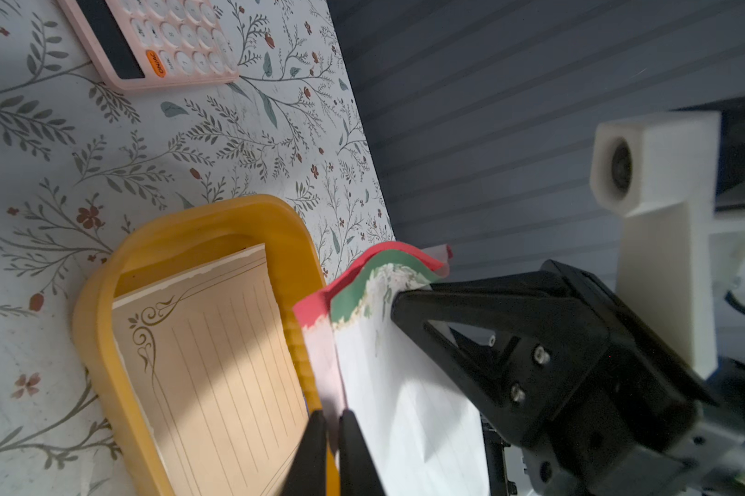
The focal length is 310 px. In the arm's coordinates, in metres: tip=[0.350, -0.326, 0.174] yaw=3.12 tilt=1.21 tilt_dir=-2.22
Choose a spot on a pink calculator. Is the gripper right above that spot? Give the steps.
Pink calculator: pixel (141, 16)
Where the gripper would land: (329, 424)
Error right in the picture ≈ -0.041 m
Error up in the picture ≈ 0.233 m
Picture right, in the arm's axes = (cos(yaw), sin(yaw)) = (cos(3.12), sin(3.12)) = (-1.000, 0.022)
Picture up, in the arm's axes = (-sin(yaw), cos(yaw)) = (-0.022, -1.000)
Move = error right × picture right + error up × picture up = -0.041 × (-1.000, 0.022) + 0.233 × (-0.022, -1.000) = (0.036, -0.234) m
Target = tip + move = (0.350, -0.326) + (0.036, -0.234) = (0.386, -0.560) m
Length of the move = √(0.036² + (-0.234)²) = 0.237 m
Lined up (within 0.02 m)? 0.237 ≥ 0.02, so no
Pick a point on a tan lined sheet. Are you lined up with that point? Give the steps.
Tan lined sheet: pixel (203, 350)
Where the gripper would land: (329, 424)
Error right in the picture ≈ 0.050 m, ignoring height (the point only appears left of the landing spot because of the viewpoint)
Error up in the picture ≈ 0.032 m
Picture right, in the arm's axes = (cos(yaw), sin(yaw)) = (cos(3.12), sin(3.12)) = (-1.000, 0.022)
Picture up, in the arm's axes = (-sin(yaw), cos(yaw)) = (-0.022, -1.000)
Move = error right × picture right + error up × picture up = 0.050 × (-1.000, 0.022) + 0.032 × (-0.022, -1.000) = (-0.051, -0.031) m
Target = tip + move = (0.350, -0.326) + (-0.051, -0.031) = (0.299, -0.357) m
Length of the move = √((-0.051)² + (-0.031)²) = 0.060 m
Lined up (within 0.02 m)? 0.060 ≥ 0.02, so no
